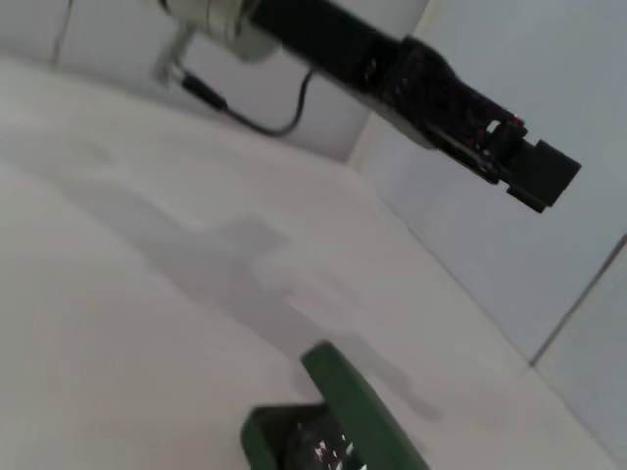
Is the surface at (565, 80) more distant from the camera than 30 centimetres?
Yes.
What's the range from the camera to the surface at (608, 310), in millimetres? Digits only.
439
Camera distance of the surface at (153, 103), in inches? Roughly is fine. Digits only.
23
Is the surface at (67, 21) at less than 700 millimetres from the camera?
Yes.
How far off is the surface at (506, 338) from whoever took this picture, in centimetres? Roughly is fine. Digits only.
50
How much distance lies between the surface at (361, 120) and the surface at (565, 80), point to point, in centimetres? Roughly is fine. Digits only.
25
